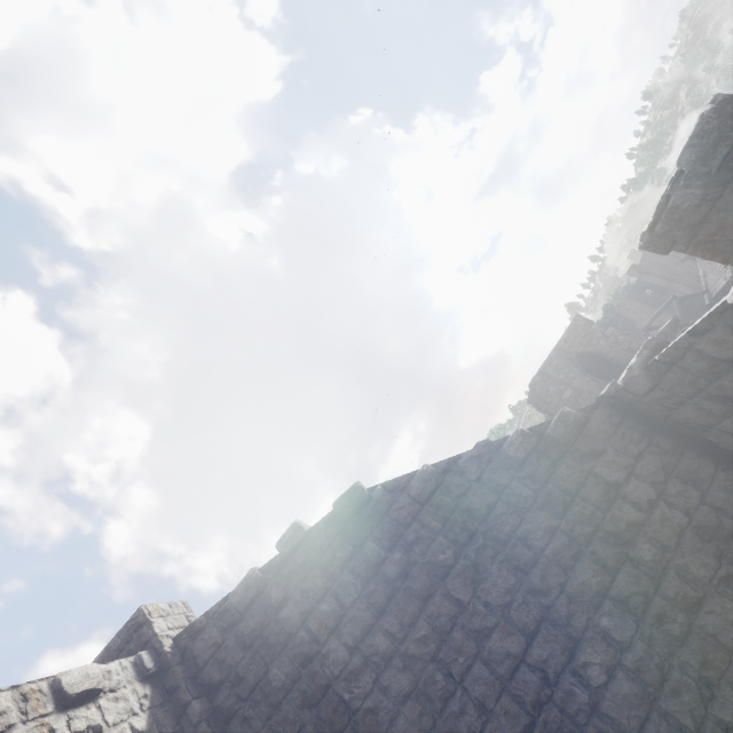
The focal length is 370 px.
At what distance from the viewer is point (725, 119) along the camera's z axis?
8.71 feet

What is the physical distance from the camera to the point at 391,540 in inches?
260

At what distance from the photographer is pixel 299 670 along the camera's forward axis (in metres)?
6.02

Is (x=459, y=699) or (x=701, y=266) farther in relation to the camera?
(x=701, y=266)

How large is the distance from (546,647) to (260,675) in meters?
4.60

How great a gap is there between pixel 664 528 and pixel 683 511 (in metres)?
0.41

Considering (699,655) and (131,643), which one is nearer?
(699,655)

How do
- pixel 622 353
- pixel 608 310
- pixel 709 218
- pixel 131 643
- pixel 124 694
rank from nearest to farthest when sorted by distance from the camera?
pixel 709 218 → pixel 124 694 → pixel 131 643 → pixel 622 353 → pixel 608 310

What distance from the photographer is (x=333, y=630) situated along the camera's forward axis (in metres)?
6.16

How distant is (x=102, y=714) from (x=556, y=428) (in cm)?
828

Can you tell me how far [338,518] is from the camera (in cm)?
705

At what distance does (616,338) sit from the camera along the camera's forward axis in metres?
24.1

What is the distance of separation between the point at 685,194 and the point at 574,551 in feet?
17.0

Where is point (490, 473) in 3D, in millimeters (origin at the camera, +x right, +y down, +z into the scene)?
(2286, 1970, 6742)

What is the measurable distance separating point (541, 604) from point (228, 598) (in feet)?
17.9

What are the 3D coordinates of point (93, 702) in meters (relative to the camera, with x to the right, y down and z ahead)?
(-3.88, 4.78, 5.21)

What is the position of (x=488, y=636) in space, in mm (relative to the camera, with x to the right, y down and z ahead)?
(1854, 4099, 5570)

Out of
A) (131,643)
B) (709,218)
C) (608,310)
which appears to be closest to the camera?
(709,218)

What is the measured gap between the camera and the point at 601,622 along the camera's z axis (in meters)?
5.32

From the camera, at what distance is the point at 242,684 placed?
6.15 m

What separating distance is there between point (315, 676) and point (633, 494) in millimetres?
5973

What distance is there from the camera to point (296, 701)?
583cm

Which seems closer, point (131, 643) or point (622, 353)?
point (131, 643)
